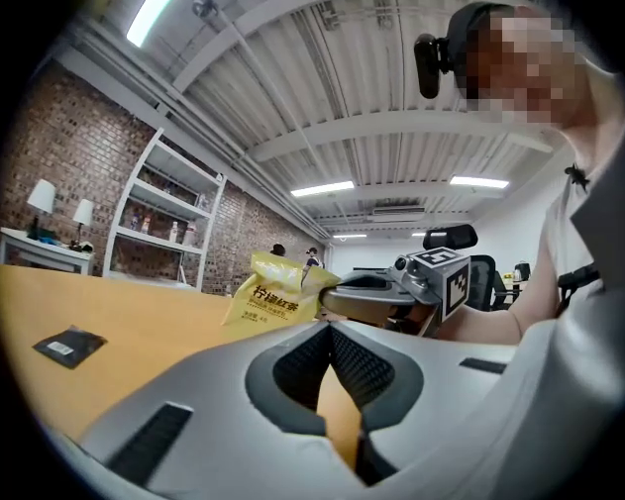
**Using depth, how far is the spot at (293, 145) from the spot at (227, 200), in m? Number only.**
1.461

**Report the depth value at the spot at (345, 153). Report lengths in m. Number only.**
2.292

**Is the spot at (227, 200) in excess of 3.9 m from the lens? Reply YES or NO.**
NO

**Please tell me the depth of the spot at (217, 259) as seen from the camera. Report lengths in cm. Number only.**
224.8

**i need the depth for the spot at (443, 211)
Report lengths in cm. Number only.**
363.8

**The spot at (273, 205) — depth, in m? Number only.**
3.549

